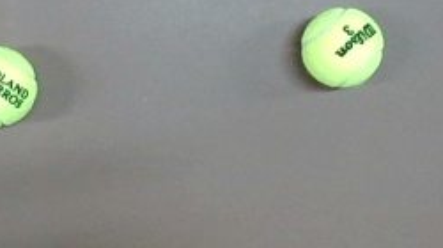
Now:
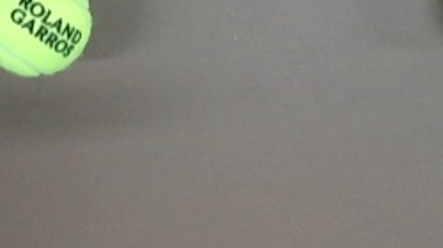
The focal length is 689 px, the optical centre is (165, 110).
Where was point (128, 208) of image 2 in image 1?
[75, 236]
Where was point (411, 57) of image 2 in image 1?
[277, 104]
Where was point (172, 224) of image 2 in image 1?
out of view
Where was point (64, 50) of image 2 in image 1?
[16, 103]
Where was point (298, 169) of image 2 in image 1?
[204, 197]
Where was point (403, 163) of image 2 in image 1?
[284, 188]
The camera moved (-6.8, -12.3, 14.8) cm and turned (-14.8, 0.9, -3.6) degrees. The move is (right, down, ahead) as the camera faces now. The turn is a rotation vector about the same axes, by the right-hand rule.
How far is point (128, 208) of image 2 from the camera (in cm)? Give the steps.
In image 1: (75, 236)
Lens distortion: small
With the camera's turn undone = (75, 236) rotated by (14.8, -0.9, 3.6) degrees = (63, 51)
Disparity in y = 51 - 208 = -157 px
Pixels from centre = 51 - 110 = -59 px
Depth = (focal length * move down - pixels from centre * move ahead) / disparity = (689 * (-12.3) - (-59) * 14.8) / (-157) = (-8474.7 - (-873.2)) / (-157) = -7601.5 / (-157) = 48.4 cm
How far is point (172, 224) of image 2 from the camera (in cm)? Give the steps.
In image 1: out of view, so can't triangulate
Depth: about 49.3 cm
